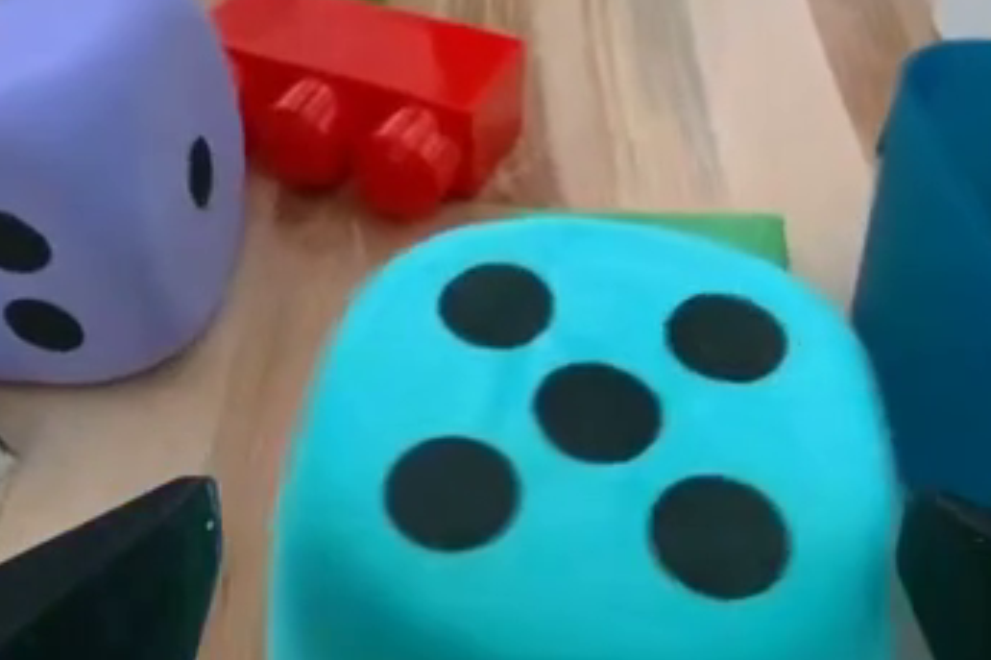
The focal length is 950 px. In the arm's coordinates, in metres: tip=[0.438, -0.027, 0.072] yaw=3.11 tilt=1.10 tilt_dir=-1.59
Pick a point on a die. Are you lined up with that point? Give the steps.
Die: at (580, 517)
Where the gripper would land if lowered straight down: (569, 548)
Gap right in the image ≈ 0.001 m
Gap up in the image ≈ 0.004 m
Image right, in the arm's axes = (cos(yaw), sin(yaw)) = (cos(3.11), sin(3.11)) = (-1.000, 0.032)
Image up, in the arm's axes = (-sin(yaw), cos(yaw)) = (-0.032, -1.000)
Move = gap right · image right + gap up · image up = 0.001 · (-1.000, 0.032) + 0.004 · (-0.032, -1.000) = (-0.001, -0.004) m
New position = tip + move = (0.438, -0.027) + (-0.001, -0.004) = (0.437, -0.031) m
Distance to move = √((-0.001)² + (-0.004)²) = 0.004 m
Lined up (within 0.02 m)? 0.004 < 0.02, so yes
